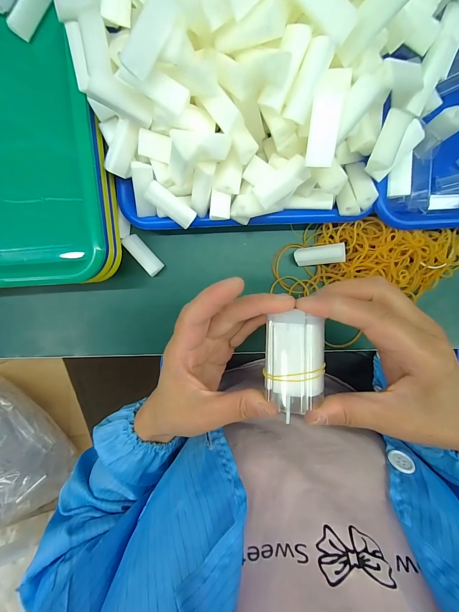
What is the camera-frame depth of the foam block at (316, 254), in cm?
27.1
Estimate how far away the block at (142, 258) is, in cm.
28.6
